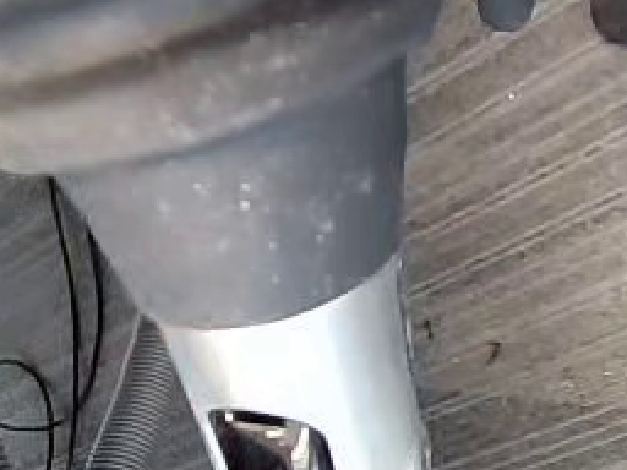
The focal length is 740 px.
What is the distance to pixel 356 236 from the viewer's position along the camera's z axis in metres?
0.053

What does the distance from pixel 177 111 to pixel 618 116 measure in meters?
0.588

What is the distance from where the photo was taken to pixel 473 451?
26.46 inches

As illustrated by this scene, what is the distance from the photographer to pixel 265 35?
46mm

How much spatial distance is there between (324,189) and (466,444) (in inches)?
26.36

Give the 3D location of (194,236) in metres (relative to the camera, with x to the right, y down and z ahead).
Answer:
(-0.008, 0.000, 0.050)

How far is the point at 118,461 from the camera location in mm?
527

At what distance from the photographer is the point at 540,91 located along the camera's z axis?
591 mm

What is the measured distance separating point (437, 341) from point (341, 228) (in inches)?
24.85

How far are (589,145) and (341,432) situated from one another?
1.880 ft

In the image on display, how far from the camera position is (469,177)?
626mm

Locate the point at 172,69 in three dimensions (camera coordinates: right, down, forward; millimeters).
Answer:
(-9, -10, 46)

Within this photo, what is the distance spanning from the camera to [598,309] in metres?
0.607

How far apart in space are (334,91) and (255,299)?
0.051 ft

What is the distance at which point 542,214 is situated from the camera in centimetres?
60.9

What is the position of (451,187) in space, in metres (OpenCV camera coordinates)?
(0.120, -0.041, 0.633)

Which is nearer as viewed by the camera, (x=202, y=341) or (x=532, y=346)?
(x=202, y=341)

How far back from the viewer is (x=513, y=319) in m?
0.636

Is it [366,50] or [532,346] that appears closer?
[366,50]

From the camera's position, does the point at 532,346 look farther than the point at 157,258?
Yes
